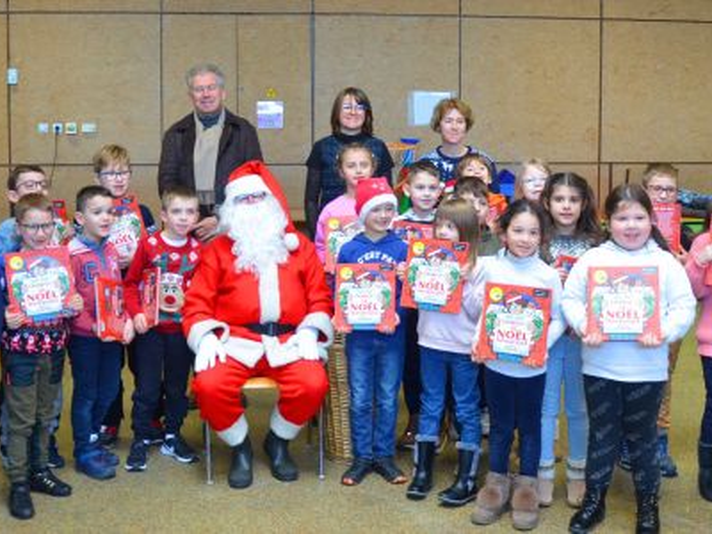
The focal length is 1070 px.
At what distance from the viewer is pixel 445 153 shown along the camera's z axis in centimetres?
549

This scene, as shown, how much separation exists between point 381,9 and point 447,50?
703 millimetres

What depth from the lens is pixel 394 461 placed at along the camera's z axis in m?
4.65

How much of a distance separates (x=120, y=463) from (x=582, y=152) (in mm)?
6451

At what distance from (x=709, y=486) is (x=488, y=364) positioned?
1059mm

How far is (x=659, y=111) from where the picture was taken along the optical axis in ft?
33.2

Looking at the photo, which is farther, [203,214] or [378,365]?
[203,214]

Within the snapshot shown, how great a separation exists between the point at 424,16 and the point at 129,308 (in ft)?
19.1

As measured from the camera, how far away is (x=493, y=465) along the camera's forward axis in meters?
4.10

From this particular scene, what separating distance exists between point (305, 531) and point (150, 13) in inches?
259

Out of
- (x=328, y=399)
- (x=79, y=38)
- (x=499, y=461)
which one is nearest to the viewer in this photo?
(x=499, y=461)

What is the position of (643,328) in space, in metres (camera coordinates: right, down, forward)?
(1.00, 0.21, 3.69)

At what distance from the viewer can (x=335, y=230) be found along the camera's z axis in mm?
4776

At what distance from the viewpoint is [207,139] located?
547 centimetres

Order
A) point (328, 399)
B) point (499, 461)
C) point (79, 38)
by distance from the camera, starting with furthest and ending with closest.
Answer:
point (79, 38) → point (328, 399) → point (499, 461)

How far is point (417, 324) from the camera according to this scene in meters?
4.65

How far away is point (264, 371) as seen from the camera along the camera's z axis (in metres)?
4.52

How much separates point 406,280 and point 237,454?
1060mm

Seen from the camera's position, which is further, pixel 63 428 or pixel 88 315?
pixel 63 428

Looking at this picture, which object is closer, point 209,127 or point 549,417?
point 549,417

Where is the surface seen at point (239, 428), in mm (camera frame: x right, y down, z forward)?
(-487, 674, 4508)

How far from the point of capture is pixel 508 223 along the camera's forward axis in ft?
13.1

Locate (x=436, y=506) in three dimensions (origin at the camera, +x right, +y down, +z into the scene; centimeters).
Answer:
(32, 94, 421)
